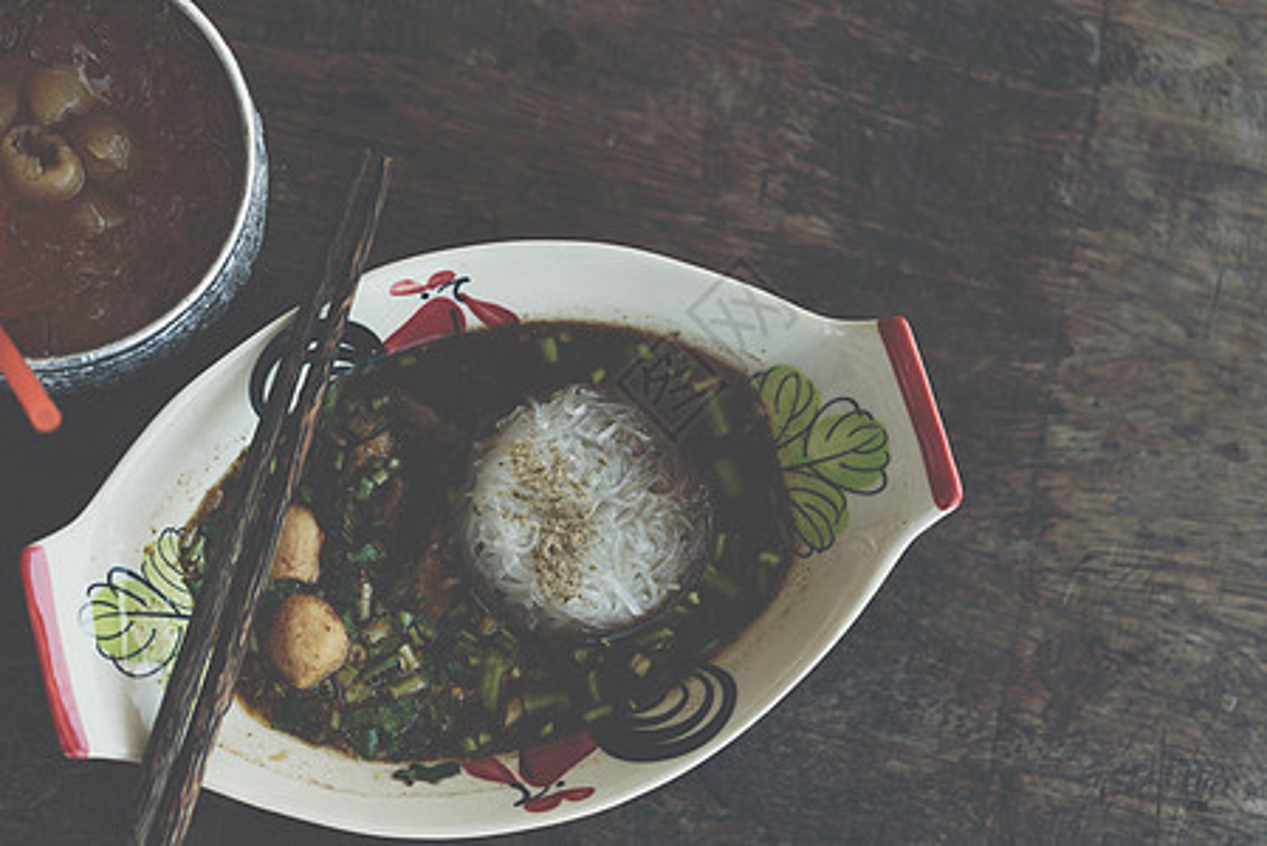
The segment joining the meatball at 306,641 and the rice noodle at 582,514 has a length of 9 centimeters.
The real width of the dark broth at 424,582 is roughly 12 centimeters.
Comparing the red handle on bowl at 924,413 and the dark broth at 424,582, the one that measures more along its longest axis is the dark broth.
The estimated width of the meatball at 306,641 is 3 centimeters.
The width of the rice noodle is 7 centimeters.
